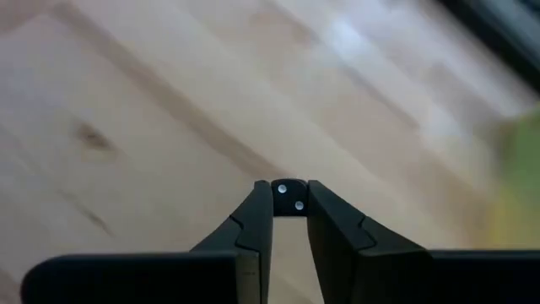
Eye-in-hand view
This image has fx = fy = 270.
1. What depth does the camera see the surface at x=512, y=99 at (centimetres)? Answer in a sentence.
From the viewpoint of this photo, the surface at x=512, y=99 is 24.6 centimetres away.
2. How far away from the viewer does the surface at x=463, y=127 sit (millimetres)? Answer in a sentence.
The surface at x=463, y=127 sits 218 millimetres from the camera.
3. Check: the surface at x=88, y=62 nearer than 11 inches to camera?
yes
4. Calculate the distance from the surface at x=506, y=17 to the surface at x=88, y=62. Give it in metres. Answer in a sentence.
Measured in 3D, the distance from the surface at x=506, y=17 to the surface at x=88, y=62 is 0.338 metres.
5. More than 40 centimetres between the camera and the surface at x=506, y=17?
no
